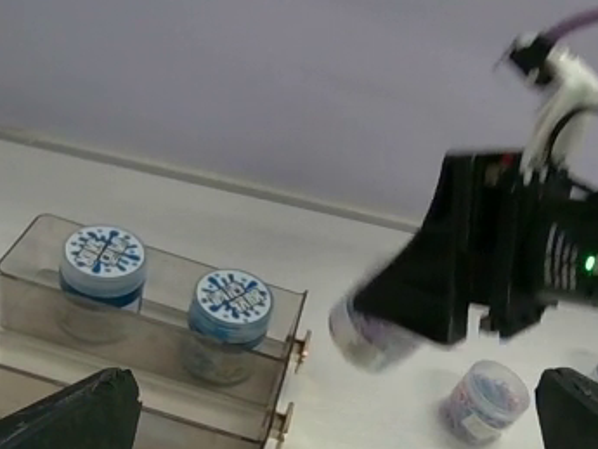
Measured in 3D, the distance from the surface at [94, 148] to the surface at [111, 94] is 7.0 cm.
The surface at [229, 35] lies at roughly 70.5 cm from the camera.
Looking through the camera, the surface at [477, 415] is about 53.9 cm away.
